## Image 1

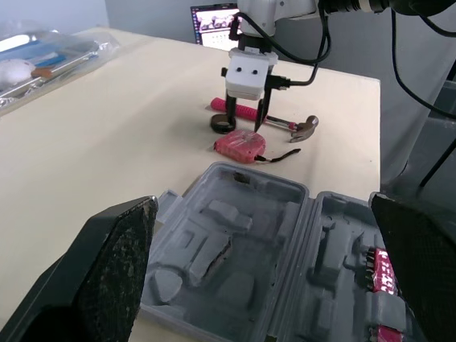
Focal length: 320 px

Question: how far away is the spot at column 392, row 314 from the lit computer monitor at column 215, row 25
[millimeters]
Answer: about 1036 millimetres

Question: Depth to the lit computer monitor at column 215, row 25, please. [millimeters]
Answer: about 1064 millimetres

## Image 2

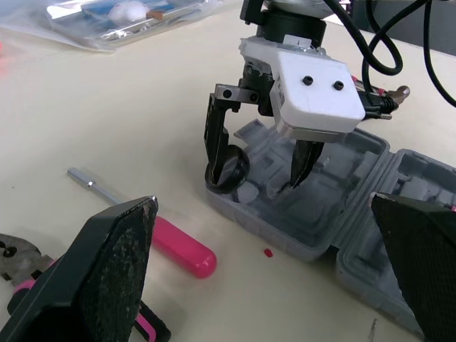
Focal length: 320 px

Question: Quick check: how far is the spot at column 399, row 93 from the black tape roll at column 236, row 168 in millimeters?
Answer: about 332 millimetres

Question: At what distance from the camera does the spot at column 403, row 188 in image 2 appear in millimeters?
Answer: about 301 millimetres

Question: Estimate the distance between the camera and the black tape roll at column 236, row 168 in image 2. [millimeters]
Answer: about 273 millimetres

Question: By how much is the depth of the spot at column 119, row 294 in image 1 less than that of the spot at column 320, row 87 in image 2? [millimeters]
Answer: 96 millimetres

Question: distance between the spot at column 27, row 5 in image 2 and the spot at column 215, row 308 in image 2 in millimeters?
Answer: about 698 millimetres

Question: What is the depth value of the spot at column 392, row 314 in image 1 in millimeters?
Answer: about 231 millimetres

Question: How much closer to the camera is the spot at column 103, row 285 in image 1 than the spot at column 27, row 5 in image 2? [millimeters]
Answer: 563 millimetres

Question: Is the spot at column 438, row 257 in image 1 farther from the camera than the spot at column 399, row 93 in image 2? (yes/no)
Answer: no

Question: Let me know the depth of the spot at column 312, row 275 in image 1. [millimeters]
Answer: about 266 millimetres

